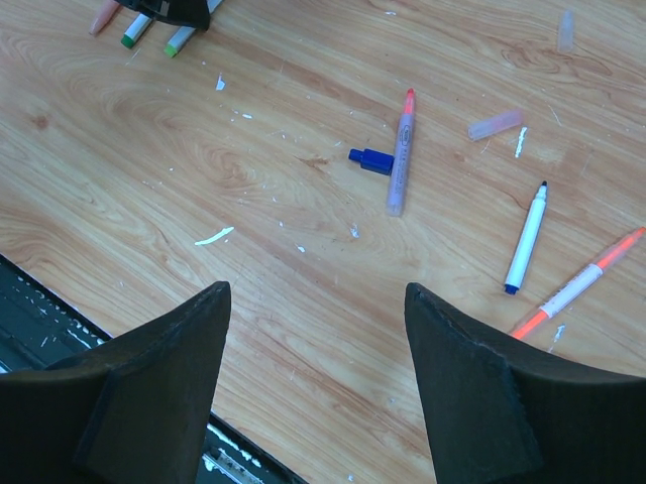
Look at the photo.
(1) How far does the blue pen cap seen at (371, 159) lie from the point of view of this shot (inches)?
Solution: Estimated at 12 in.
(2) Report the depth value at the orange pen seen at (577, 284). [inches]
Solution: 10 in, roughly.
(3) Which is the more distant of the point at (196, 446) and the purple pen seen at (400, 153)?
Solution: Probably the purple pen seen at (400, 153).
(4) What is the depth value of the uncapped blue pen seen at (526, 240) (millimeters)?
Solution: Maybe 275 mm.
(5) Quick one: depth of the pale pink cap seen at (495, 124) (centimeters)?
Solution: 29 cm, roughly.
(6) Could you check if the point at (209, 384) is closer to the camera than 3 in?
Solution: no
